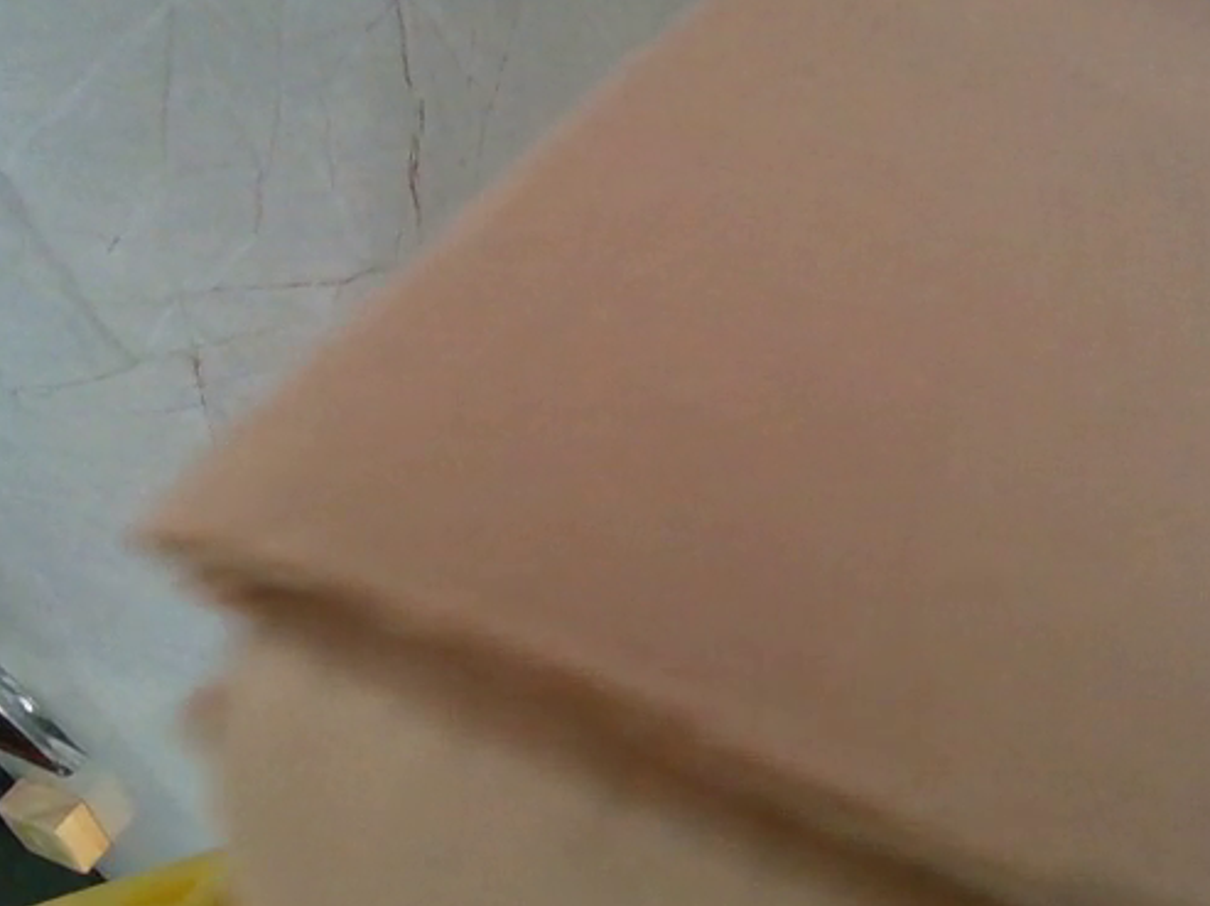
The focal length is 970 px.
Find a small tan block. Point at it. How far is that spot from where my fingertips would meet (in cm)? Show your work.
Where the fingertips would meet: pixel (625, 890), depth ≈ 9.3 cm
Small tan block: pixel (50, 818), depth ≈ 34.8 cm
Forward = object depth - fingertip depth = 34.8 - 9.3 = 25.5 cm
Right of the fingertips ≈ -20.5 cm
Down from the fingertips ≈ 7.1 cm
Total distance = √(forward² + right² + down²) = √(25.5² + (-20.5)² + 7.1²) = 33.5 cm
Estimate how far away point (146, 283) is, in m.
0.167
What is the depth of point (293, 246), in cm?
15.0
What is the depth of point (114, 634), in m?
0.257
